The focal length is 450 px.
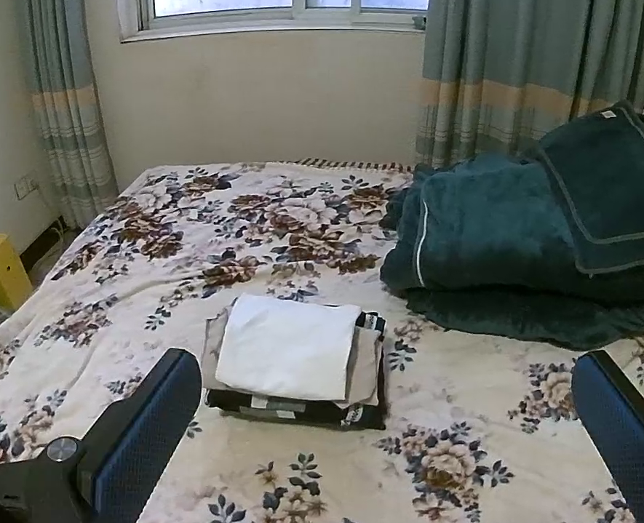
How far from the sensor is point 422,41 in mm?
1781

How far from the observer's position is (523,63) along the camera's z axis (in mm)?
1631

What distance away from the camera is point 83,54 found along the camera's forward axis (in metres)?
2.04

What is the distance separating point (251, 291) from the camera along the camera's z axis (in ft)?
4.40

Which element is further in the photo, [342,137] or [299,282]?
[342,137]

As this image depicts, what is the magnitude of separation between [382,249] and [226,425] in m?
0.78

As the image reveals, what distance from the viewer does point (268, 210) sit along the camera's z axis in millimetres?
1691

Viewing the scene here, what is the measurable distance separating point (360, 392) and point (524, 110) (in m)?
1.55

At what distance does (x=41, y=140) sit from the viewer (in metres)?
2.35

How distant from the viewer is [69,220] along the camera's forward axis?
103.65 inches

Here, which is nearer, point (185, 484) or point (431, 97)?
point (185, 484)

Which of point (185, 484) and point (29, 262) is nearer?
point (185, 484)

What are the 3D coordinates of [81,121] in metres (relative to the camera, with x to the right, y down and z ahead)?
(-1.393, -0.757, 2.186)

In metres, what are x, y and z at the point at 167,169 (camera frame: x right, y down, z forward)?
(-0.763, -0.433, 2.048)

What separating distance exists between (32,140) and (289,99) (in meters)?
1.68

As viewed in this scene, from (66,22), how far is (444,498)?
264.3cm

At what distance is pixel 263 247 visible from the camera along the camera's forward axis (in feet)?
4.95

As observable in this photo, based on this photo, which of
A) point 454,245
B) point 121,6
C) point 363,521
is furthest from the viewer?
point 121,6

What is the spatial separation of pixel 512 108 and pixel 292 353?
1.52 metres

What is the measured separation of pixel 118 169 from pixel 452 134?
6.388ft

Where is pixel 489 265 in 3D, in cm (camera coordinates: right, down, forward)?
(42.0, 1.4, 107.0)

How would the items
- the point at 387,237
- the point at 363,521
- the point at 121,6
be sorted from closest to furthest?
the point at 363,521 < the point at 387,237 < the point at 121,6

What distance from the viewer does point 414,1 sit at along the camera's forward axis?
183.9cm
